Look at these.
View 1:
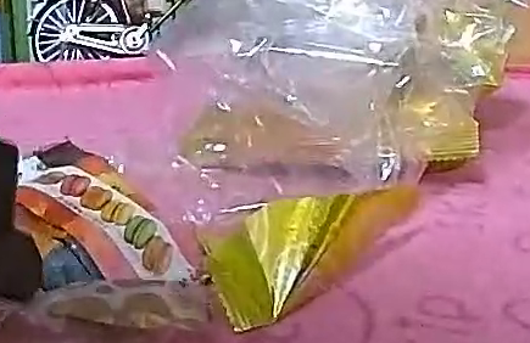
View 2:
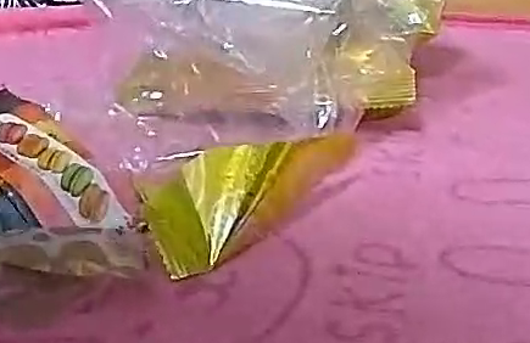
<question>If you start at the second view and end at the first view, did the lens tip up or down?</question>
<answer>up</answer>
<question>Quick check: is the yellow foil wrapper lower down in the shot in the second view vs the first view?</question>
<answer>no</answer>
